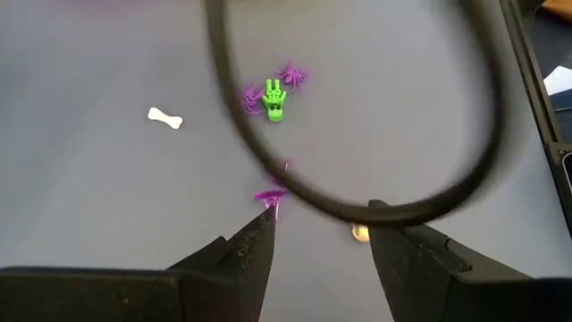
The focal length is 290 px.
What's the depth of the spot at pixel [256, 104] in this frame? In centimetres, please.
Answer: 23.1 cm
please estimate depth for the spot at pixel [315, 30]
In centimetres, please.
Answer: 27.0 cm
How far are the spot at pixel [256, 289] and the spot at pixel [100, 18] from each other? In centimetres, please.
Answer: 27.8 cm
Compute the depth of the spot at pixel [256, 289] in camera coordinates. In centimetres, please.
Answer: 7.3 cm
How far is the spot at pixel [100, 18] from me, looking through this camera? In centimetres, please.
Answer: 24.5 cm
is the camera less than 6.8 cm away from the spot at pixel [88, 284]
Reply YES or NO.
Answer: YES
